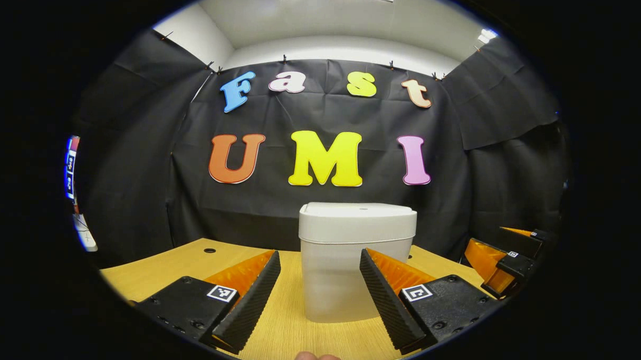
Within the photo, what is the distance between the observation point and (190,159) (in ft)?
2.213

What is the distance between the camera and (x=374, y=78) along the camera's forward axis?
871 mm

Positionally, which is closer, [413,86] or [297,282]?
[297,282]

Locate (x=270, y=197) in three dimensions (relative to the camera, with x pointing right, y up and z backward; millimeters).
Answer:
(-222, -87, -718)

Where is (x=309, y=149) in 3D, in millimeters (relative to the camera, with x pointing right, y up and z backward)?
(-49, 158, -769)

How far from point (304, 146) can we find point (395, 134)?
48.1 centimetres

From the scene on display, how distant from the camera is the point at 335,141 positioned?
78.0 centimetres

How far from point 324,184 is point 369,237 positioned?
21.92 inches

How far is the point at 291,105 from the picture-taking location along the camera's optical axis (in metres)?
0.796

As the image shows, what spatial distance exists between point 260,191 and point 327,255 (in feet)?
1.928

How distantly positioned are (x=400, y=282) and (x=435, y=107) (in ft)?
3.573

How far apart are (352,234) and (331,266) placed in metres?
0.061

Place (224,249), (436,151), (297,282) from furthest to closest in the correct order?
1. (436,151)
2. (224,249)
3. (297,282)

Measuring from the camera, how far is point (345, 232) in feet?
0.670

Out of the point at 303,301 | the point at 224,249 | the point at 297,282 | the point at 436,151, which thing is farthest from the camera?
the point at 436,151

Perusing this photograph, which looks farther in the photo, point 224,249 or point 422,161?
point 422,161

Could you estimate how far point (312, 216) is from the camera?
211 millimetres

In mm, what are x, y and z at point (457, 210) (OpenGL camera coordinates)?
(699, -175, -637)

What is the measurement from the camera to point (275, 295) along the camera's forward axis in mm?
321

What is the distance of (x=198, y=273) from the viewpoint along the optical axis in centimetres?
32.5

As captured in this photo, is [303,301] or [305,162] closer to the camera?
[303,301]

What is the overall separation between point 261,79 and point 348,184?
2.902 ft

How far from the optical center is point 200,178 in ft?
2.243
